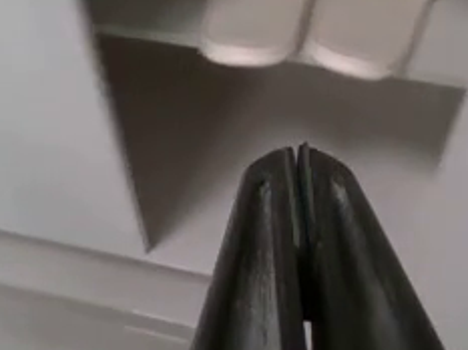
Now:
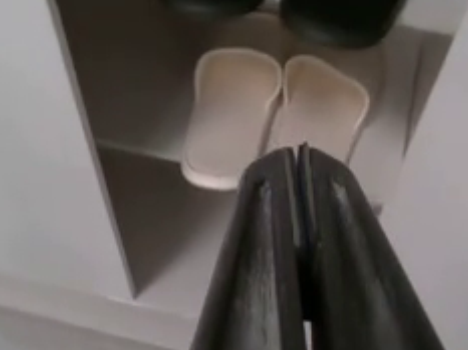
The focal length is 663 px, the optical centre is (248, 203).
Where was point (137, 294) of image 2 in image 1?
[151, 248]
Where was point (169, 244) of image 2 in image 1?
[193, 190]
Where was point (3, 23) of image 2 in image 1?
out of view
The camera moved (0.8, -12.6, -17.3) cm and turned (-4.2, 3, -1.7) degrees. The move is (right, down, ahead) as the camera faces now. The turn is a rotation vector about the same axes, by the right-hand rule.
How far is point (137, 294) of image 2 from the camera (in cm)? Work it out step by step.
In image 1: (151, 248)
Lens distortion: small
Corrected for the turn = (151, 248) rotated by (4.2, -3, 1.7) degrees = (115, 196)
Disparity in y = 196 - 294 = -98 px
Pixels from centre = 196 - 203 = -7 px
Depth = (focal length * move down - pixels from centre * move ahead) / disparity = (663 * (-12.6) - (-7) * (-17.3)) / (-98) = (-8353.8 - 121.1) / (-98) = -8474.9 / (-98) = 86.5 cm
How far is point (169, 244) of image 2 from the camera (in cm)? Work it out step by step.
In image 1: (193, 190)
Lens distortion: small
Corrected for the turn = (193, 190) rotated by (4.2, -3, 1.7) degrees = (159, 139)
Disparity in y = 139 - 244 = -105 px
Pixels from centre = 139 - 203 = -64 px
Depth = (focal length * move down - pixels from centre * move ahead) / disparity = (663 * (-12.6) - (-64) * (-17.3)) / (-105) = (-8353.8 - 1107.2) / (-105) = -9461 / (-105) = 90.1 cm
